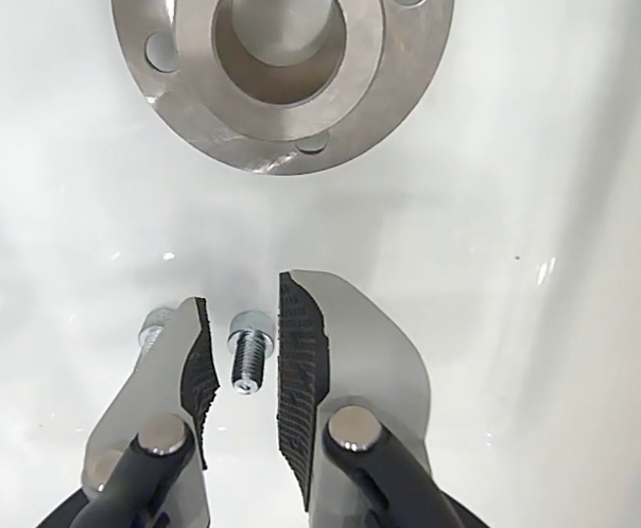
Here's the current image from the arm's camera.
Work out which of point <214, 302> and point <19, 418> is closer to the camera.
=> point <214, 302>
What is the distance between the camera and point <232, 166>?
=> 10.2 centimeters
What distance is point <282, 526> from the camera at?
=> 20.6 centimeters
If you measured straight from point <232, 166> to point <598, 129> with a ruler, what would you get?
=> 7.3 centimeters
